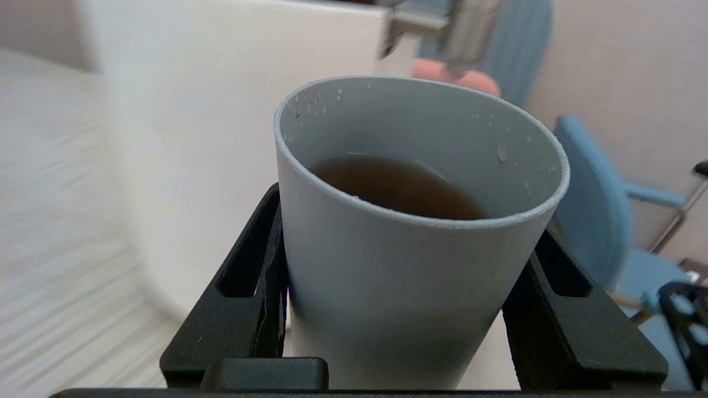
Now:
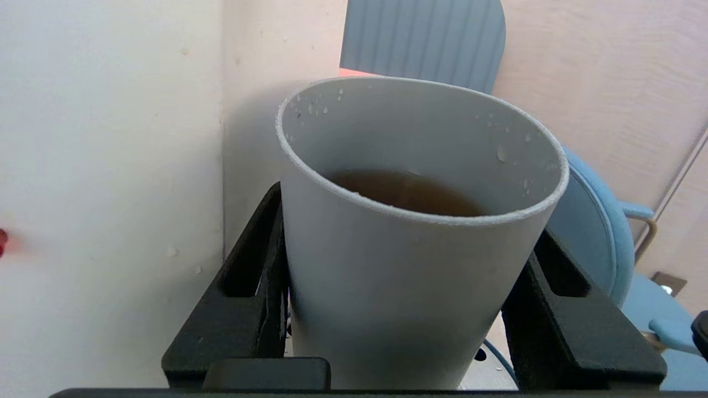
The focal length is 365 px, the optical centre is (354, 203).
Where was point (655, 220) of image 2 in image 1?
[687, 208]
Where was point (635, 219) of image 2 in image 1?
[665, 206]
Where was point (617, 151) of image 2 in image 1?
[654, 139]
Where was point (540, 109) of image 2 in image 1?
[580, 96]
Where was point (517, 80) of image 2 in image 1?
[560, 67]
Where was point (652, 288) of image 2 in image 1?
[675, 271]
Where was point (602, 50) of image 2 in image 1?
[649, 40]
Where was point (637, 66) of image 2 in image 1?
[685, 57]
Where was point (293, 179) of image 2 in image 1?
on the gripper
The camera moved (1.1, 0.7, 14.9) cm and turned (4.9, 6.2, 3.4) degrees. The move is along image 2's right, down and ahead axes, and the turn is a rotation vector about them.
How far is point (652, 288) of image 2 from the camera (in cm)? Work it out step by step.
Match in image 1: (675, 271)
Lens distortion: small
With the camera's turn undone = (675, 271) rotated by (-4.9, -6.2, -3.4) degrees = (619, 280)
Disparity in x = 619 - 652 = -33 px
Pixels from centre = 619 - 354 = 265 px
Depth = (focal length * move right - pixels from centre * move ahead) / disparity = (365 * 1.1 - 265 * 14.9) / (-33) = (401.5 - 3948.5) / (-33) = -3547 / (-33) = 107.5 cm
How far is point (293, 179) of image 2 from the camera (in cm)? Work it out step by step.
Match in image 1: it moves with the camera, so can't triangulate
Depth ~ 7.3 cm
